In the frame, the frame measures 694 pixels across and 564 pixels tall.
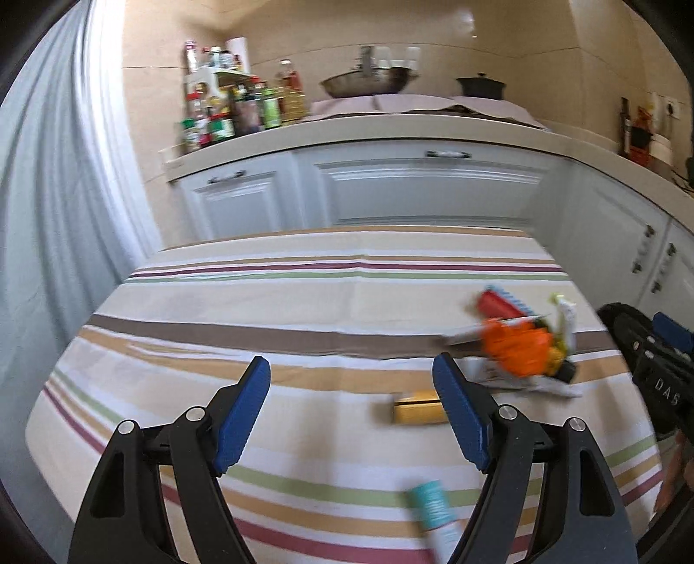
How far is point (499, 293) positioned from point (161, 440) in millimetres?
282

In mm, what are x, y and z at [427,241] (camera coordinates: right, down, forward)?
(113, -74, 378)

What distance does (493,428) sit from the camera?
0.068m

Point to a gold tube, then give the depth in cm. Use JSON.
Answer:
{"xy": [418, 410], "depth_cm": 15.8}

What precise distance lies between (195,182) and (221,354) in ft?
2.174

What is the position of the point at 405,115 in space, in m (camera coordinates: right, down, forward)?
(0.131, -0.420, 0.525)

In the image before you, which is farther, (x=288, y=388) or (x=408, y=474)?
(x=288, y=388)

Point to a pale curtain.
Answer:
[57,216]

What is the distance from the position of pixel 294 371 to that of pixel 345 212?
0.578 m

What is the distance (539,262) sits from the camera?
310 mm

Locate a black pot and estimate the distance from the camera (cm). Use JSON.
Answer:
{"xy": [479, 85], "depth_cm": 62.9}

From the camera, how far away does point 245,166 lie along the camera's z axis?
24.75 inches

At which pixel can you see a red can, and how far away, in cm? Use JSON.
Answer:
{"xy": [497, 303], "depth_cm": 22.9}

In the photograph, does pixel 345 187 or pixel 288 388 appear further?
pixel 345 187

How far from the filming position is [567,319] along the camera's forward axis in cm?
17.4

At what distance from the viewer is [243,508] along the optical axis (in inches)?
4.81

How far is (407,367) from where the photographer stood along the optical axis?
210 mm

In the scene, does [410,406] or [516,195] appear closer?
[410,406]

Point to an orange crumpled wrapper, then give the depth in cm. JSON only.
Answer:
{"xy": [515, 349], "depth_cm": 15.6}

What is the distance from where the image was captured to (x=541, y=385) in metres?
0.162

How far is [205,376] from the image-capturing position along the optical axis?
21.6cm

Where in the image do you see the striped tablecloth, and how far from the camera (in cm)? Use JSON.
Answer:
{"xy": [260, 303], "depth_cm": 29.7}

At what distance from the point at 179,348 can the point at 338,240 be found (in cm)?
27.3
